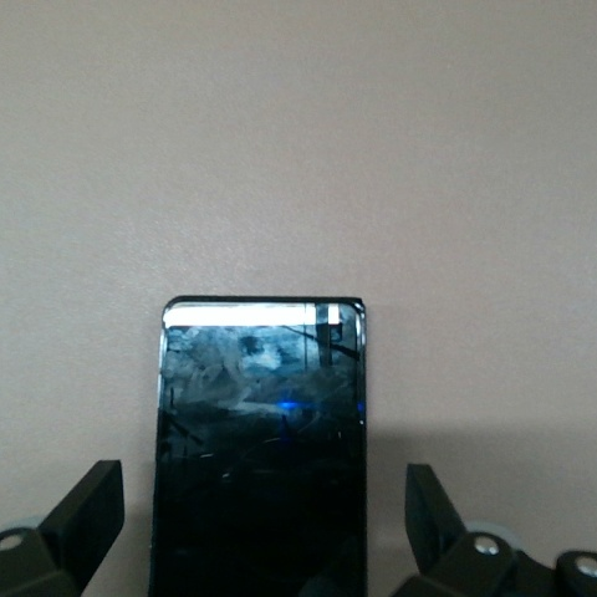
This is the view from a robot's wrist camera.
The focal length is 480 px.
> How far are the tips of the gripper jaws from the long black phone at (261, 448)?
~0.012 m
